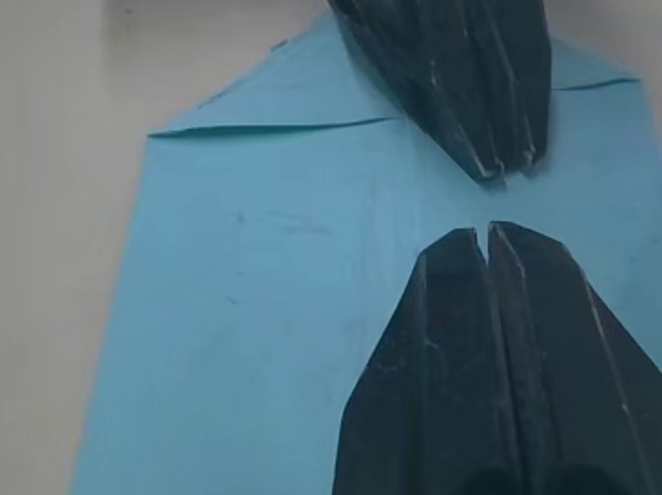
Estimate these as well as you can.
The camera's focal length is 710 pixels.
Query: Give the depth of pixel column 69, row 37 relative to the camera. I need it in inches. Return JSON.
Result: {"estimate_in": 5.7}
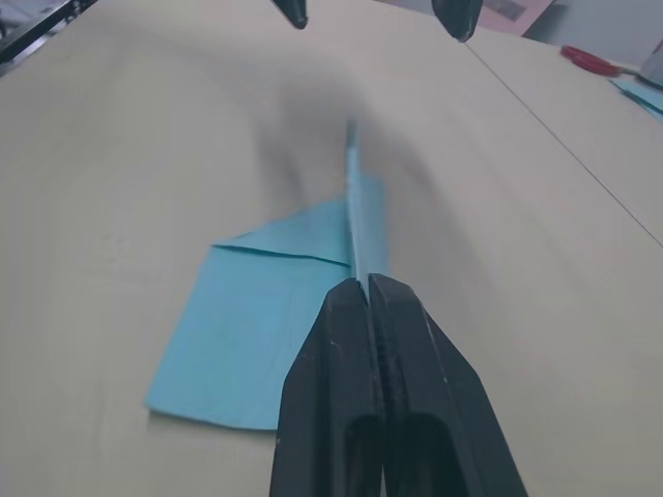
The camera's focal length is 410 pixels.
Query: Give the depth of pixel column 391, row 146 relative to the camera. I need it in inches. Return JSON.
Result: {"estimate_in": 9.5}
